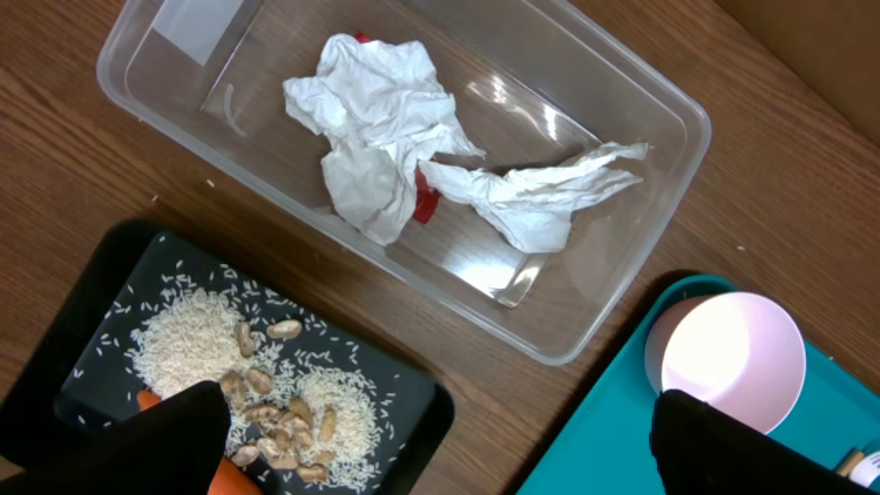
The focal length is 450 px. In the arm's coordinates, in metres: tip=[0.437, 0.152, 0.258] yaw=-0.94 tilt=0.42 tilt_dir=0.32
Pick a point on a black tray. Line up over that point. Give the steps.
Black tray: pixel (87, 380)
Going straight down, the gripper lands at: (397, 277)
Error right in the picture: about -0.228 m
Error up in the picture: about -0.080 m
Picture right, in the arm's axes = (cos(yaw), sin(yaw)) = (cos(-0.94), sin(-0.94)) = (0.590, -0.808)
Picture up, in the arm's axes = (-sin(yaw), cos(yaw)) = (0.808, 0.590)
Move = error right * picture right + error up * picture up = -0.228 * (0.590, -0.808) + (-0.080) * (0.808, 0.590) = (-0.199, 0.137) m
New position = tip + move = (0.437, 0.152) + (-0.199, 0.137) = (0.238, 0.289) m
Length of the move = sqrt((-0.199)^2 + 0.137^2) = 0.242 m
Already lined up (within 0.02 m)? 0.242 >= 0.02, so no
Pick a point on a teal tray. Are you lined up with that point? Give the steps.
Teal tray: pixel (597, 461)
Going straight down, the gripper lands at: (397, 277)
Error right in the picture: about 0.175 m
Error up in the picture: about -0.164 m
Picture right, in the arm's axes = (cos(yaw), sin(yaw)) = (cos(-0.94), sin(-0.94)) = (0.590, -0.808)
Picture up, in the arm's axes = (-sin(yaw), cos(yaw)) = (0.808, 0.590)
Move = error right * picture right + error up * picture up = 0.175 * (0.590, -0.808) + (-0.164) * (0.808, 0.590) = (-0.029, -0.238) m
New position = tip + move = (0.437, 0.152) + (-0.029, -0.238) = (0.408, -0.086) m
Length of the move = sqrt((-0.029)^2 + (-0.238)^2) = 0.240 m
Lined up (within 0.02 m)? 0.240 >= 0.02, so no
